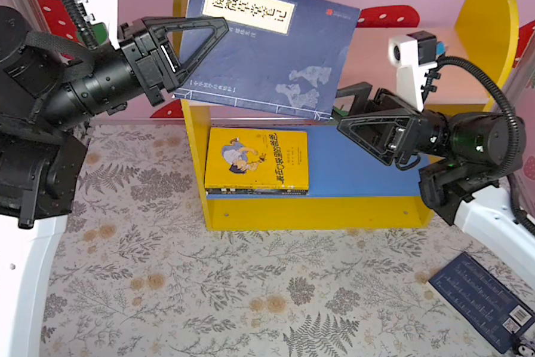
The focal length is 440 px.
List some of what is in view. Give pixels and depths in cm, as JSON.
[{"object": "yellow cartoon cover book", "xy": [240, 162], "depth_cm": 90.8}]
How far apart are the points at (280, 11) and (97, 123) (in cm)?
96.2
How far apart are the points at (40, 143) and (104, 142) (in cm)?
85.7
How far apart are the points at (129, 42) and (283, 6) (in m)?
0.16
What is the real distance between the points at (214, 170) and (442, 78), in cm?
49.9
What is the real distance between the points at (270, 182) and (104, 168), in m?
0.51
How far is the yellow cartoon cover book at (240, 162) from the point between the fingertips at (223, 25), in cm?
48.7
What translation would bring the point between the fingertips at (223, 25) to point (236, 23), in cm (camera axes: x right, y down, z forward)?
1.3, -0.2, 0.0
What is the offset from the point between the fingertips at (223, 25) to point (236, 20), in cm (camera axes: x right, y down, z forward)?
1.4, -0.4, -0.4
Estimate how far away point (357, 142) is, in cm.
49.9
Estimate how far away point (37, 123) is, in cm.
36.4
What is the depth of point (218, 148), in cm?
91.9
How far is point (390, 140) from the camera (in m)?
0.50
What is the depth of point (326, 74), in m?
0.50
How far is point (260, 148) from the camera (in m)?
0.93
